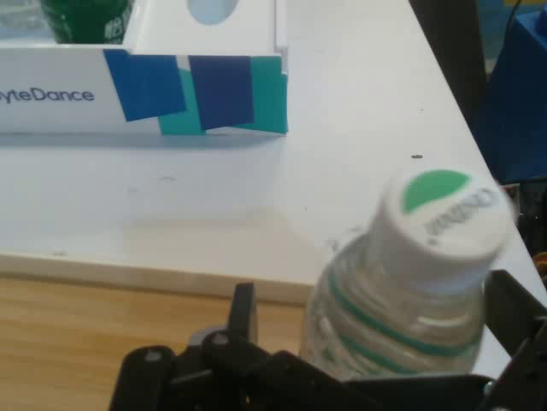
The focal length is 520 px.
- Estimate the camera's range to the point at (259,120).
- The point at (259,120) appears at a camera distance of 391 mm.
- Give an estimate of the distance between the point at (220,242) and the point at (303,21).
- The point at (303,21) lies at a distance from the point at (220,242) of about 256 mm.
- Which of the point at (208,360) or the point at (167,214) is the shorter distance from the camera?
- In the comparison between the point at (208,360) and the point at (167,214), the closer to the camera is the point at (208,360).
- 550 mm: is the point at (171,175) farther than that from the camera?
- nope
